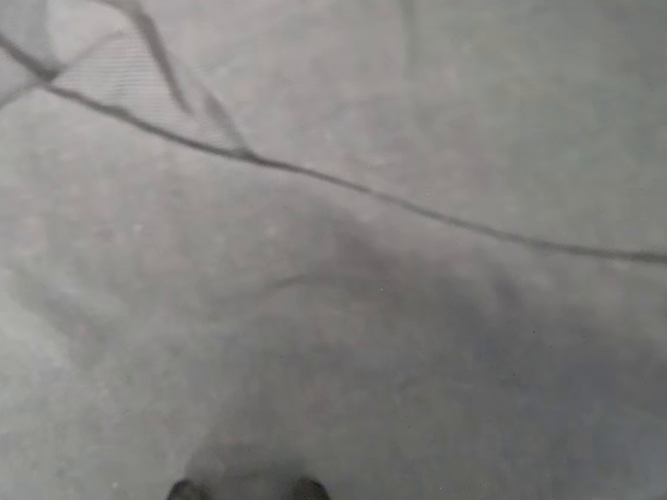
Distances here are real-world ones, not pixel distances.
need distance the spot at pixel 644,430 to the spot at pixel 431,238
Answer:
0.049 m.
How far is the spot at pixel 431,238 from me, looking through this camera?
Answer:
0.092 m.
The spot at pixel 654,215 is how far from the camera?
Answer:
0.095 m.
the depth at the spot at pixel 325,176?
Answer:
0.088 m.
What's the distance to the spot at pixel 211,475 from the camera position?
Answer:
0.094 m.
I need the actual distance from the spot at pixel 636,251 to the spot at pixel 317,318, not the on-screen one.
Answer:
0.055 m.
